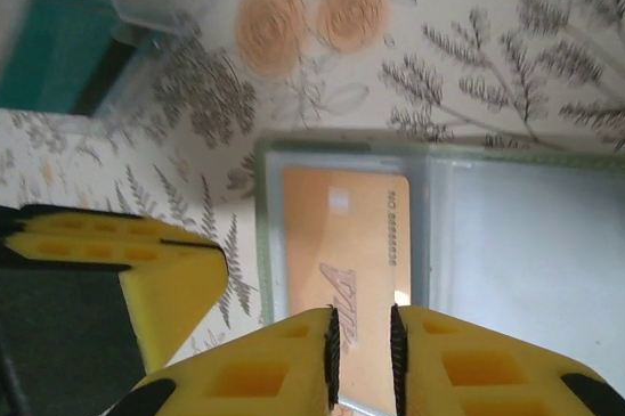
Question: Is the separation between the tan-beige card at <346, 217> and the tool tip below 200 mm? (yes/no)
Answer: yes

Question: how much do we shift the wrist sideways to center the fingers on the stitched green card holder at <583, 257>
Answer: 61 mm to the right

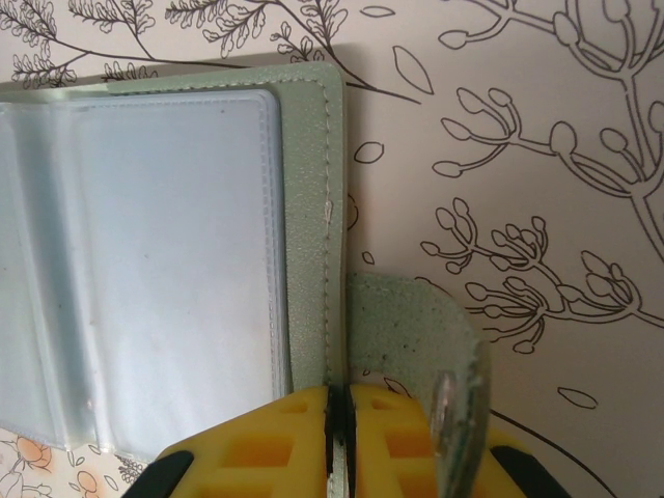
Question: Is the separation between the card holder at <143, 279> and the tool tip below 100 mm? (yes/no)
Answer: yes

